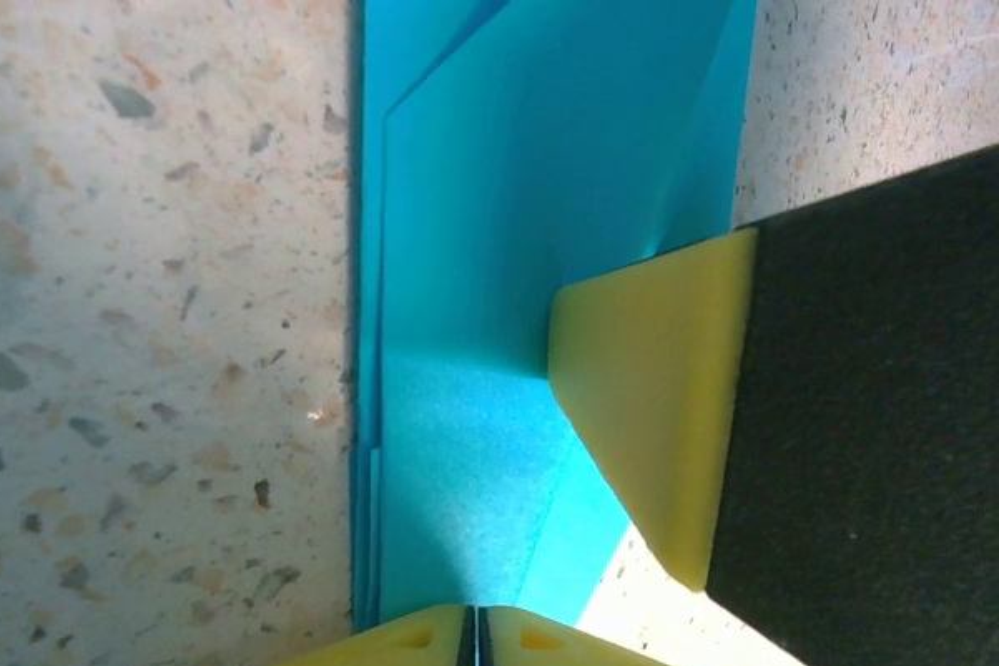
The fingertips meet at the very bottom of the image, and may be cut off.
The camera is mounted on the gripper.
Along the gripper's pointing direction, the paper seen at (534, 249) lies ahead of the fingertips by 3 cm.
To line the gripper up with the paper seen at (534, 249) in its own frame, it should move 1 cm to the right and 5 cm up.
